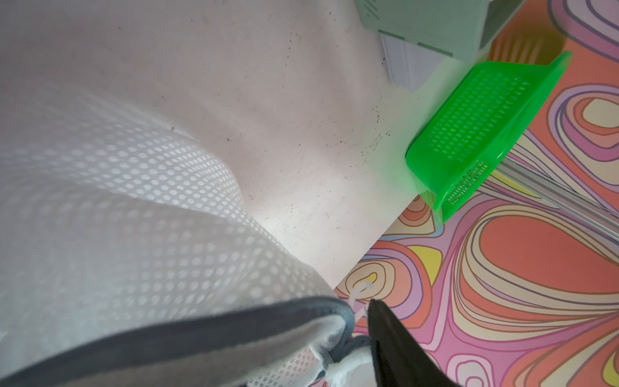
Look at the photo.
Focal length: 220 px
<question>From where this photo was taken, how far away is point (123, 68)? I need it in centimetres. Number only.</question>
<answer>10.3</answer>
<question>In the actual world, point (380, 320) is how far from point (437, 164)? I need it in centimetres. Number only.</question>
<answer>32.1</answer>
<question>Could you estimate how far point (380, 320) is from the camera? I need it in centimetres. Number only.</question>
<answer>8.0</answer>
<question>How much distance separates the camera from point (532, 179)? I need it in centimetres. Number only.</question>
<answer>58.0</answer>
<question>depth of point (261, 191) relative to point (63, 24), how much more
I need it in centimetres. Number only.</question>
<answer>12.8</answer>
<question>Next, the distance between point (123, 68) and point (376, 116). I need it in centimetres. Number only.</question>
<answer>23.4</answer>
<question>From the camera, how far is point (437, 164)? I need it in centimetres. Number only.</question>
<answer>33.8</answer>
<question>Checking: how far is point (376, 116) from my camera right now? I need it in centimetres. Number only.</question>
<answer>26.2</answer>
